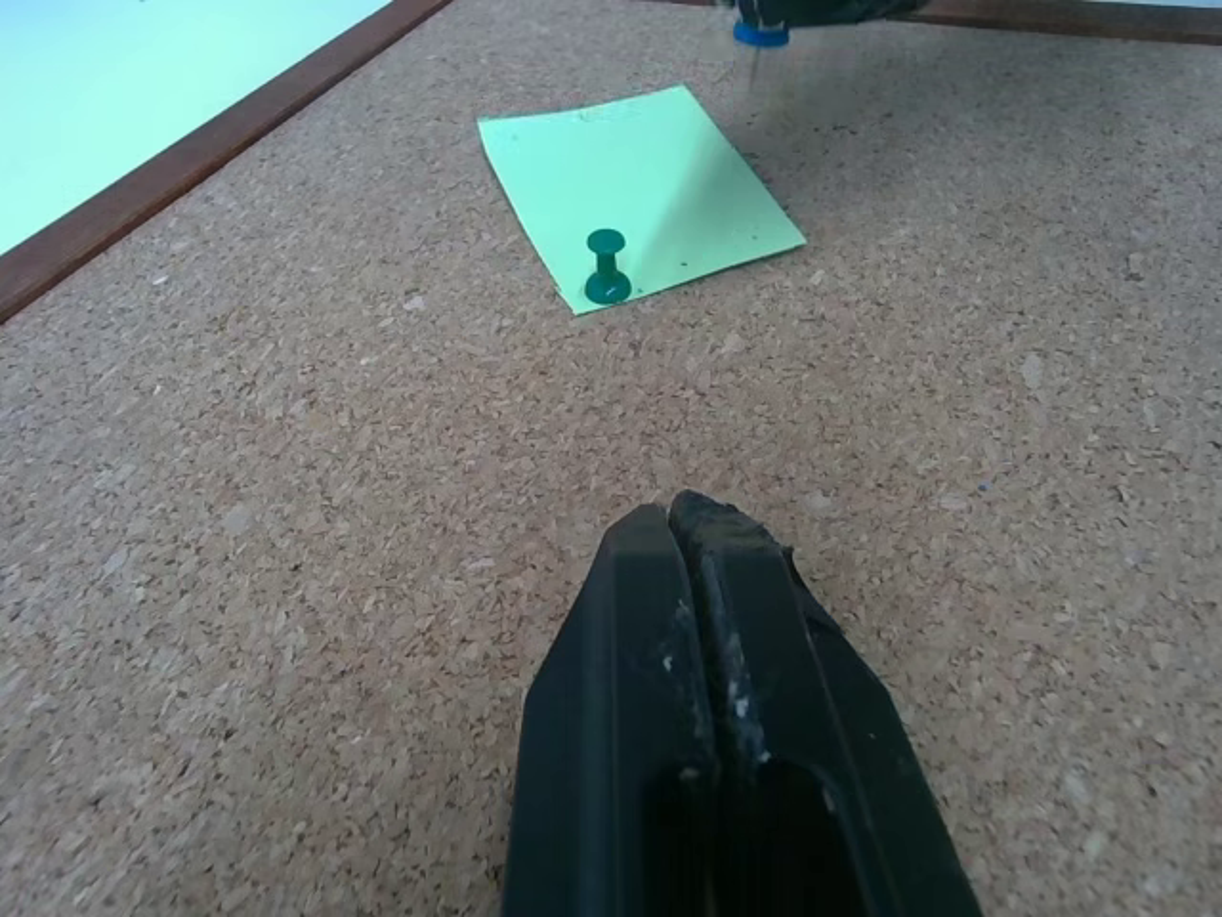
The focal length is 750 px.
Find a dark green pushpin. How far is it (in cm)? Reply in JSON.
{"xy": [606, 268], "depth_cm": 14.1}
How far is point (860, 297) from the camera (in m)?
0.139
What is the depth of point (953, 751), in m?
0.087
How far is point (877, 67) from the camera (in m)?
0.199
